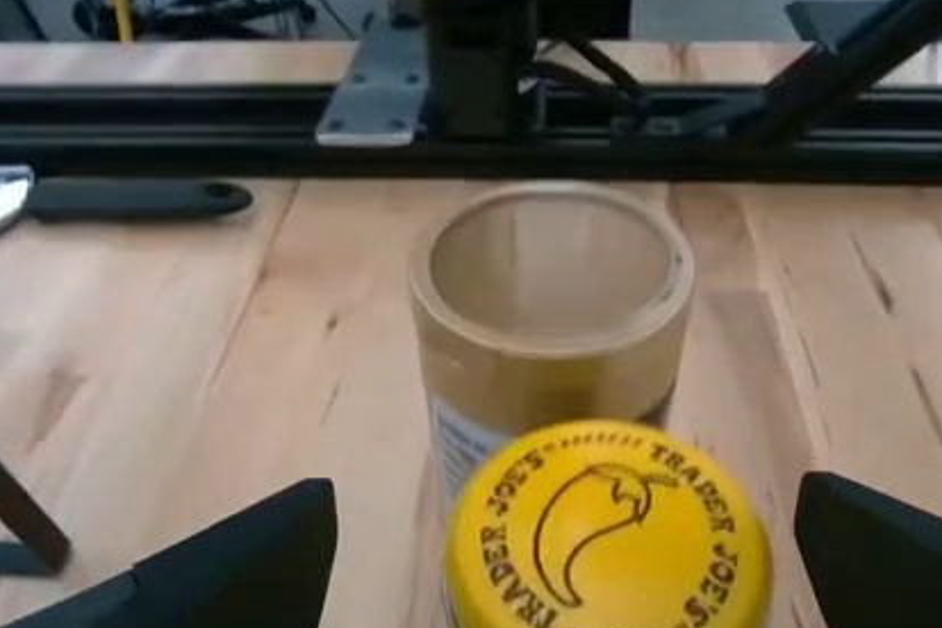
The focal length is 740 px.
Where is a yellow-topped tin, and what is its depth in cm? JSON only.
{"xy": [608, 572], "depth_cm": 10.6}
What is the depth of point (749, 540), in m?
0.110
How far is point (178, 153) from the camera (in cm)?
39.4
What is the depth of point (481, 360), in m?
0.140
